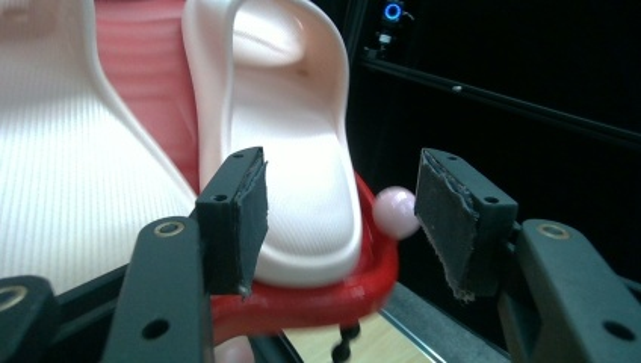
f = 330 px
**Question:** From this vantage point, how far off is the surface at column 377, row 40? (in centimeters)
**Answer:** 127.7 centimeters

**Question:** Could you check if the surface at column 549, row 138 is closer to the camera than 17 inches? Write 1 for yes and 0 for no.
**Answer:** 0

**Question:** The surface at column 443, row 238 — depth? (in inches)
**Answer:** 3.7 inches

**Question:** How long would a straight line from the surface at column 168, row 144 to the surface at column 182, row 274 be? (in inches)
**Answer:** 6.6 inches

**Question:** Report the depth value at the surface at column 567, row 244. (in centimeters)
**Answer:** 6.8 centimeters

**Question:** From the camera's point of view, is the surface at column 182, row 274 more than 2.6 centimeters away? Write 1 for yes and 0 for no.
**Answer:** 1

